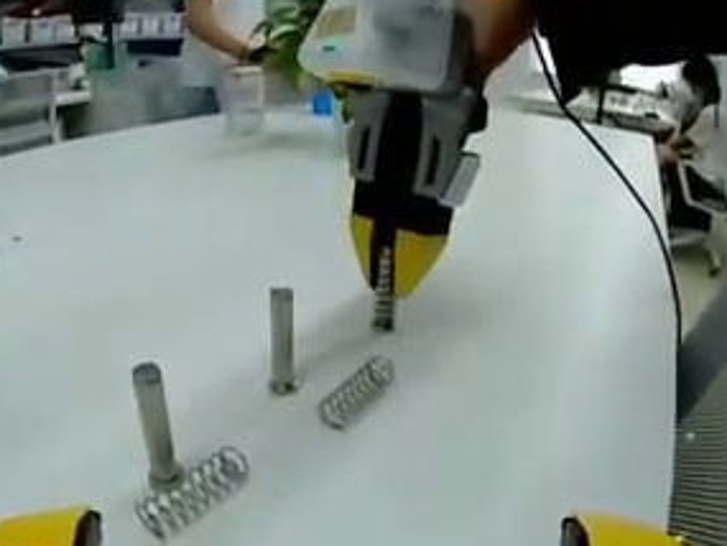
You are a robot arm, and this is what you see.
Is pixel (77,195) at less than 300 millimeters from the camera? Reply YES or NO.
NO

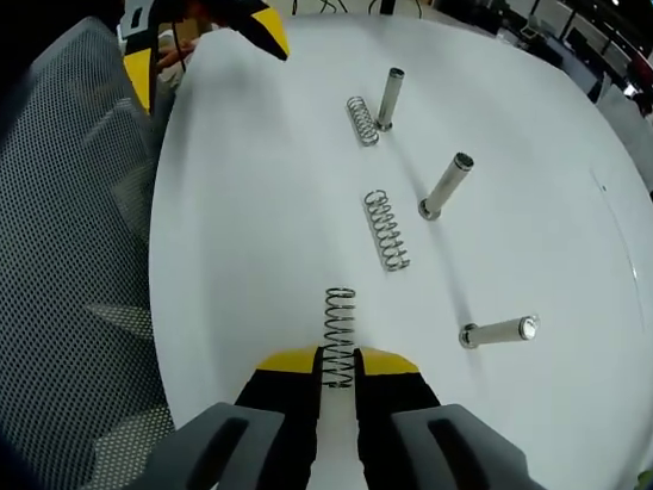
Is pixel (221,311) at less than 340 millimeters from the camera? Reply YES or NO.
YES

